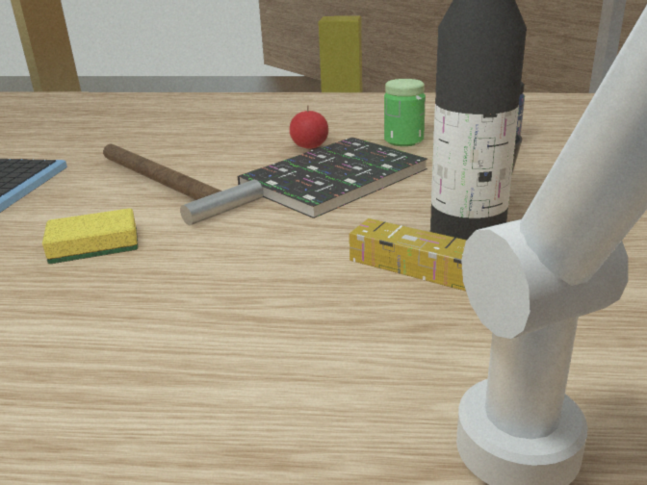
> How far from the camera would you say the book at (334, 175) is? Write numbers in words.
Thirty-four inches.
> depth from camera for the sponge at (90, 236)
Write numbers in words.
Twenty-eight inches.
> which one is more distant point (272, 406) or point (310, 136)
Point (310, 136).
> does the jar at (404, 112) exceed 80 inches in distance from the camera
Yes or no?
No.
> Which one is closer up, point (414, 407) or the hammer at (188, 187)?
Point (414, 407).
> I want the one farther from the camera, point (200, 201) or point (448, 275).
Point (200, 201).
> Which is further off, point (16, 154) or point (23, 187)?
Point (16, 154).
> If I drew a straight line from the jar at (404, 112) to the hammer at (188, 187), how long would it be? Write numbers in words.
Fourteen inches.
